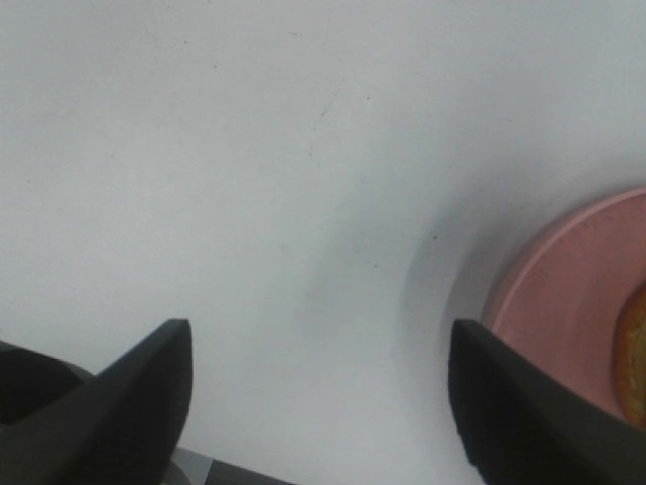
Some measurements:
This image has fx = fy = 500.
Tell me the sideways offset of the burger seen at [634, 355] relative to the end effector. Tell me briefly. Around 16.5 cm to the right.
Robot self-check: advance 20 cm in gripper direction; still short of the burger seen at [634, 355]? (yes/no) no
